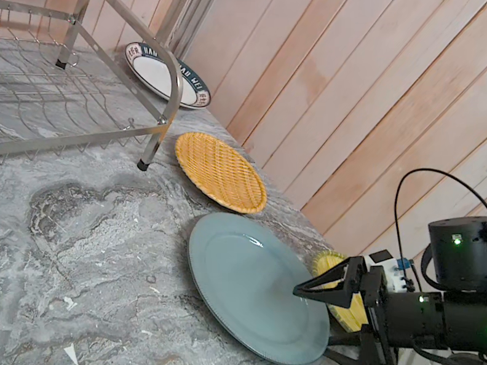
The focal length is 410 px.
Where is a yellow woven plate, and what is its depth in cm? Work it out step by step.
Pixel: (211, 162)
Edge pixels: (180, 135), (261, 209)
Apparent span = sqrt((261 - 180)**2 + (209 - 135)**2) = 110 px
Real span ~ 17.5 cm
Distance from the camera = focal length * real span / apparent span = 410 * 17.5 / 110 = 65.2 cm
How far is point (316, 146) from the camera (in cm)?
83.2
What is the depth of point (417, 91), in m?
0.71
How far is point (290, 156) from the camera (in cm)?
86.9
